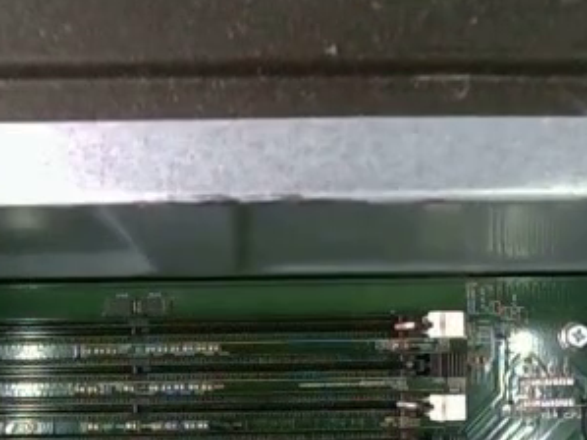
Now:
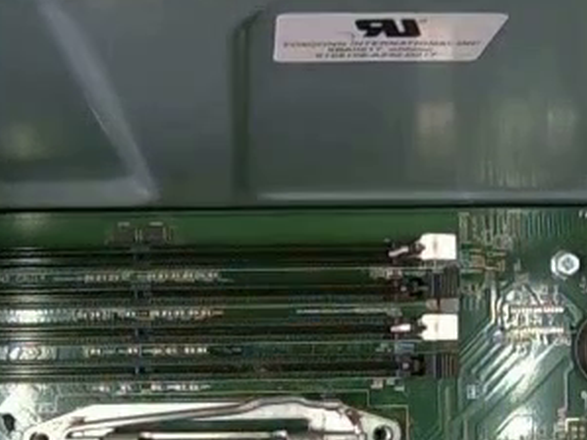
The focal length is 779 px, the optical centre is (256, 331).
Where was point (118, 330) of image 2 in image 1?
[117, 406]
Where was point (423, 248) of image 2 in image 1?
[430, 325]
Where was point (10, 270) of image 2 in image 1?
[5, 343]
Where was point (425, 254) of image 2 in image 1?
[432, 331]
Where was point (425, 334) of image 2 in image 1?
[432, 414]
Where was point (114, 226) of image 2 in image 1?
[112, 298]
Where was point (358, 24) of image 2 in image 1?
hidden
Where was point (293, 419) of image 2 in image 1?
out of view
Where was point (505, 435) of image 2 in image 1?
out of view
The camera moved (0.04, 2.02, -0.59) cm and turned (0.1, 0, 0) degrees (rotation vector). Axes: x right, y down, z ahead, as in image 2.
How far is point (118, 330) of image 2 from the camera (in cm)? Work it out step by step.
Same point in image 1: (117, 406)
Lens distortion: small
Corrected for the turn = (117, 406) rotated by (-0.1, 0, 0) degrees = (117, 407)
Disparity in y = 407 - 330 = 77 px
Pixels from centre = 407 - 331 = 76 px
Depth = (focal length · move down - pixels from centre · move ahead) / disparity = (779 · 2.02 - 76 · (-0.59)) / 77 = (1573.58 - (-44.84)) / 77 = 1618.42 / 77 = 21.0 cm
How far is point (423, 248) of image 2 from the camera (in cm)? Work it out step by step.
Same point in image 1: (430, 325)
Lens distortion: small
Corrected for the turn = (430, 325) rotated by (-0.1, 0, 0) degrees = (430, 326)
Disparity in y = 326 - 248 = 78 px
Pixels from centre = 326 - 331 = -5 px
Depth = (focal length · move down - pixels from centre · move ahead) / disparity = (779 · 2.02 - (-5) · (-0.59)) / 78 = (1573.58 - 2.95) / 78 = 1570.63 / 78 = 20.1 cm
